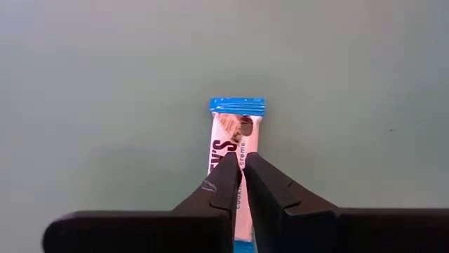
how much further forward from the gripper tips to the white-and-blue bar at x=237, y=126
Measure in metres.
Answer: 0.028
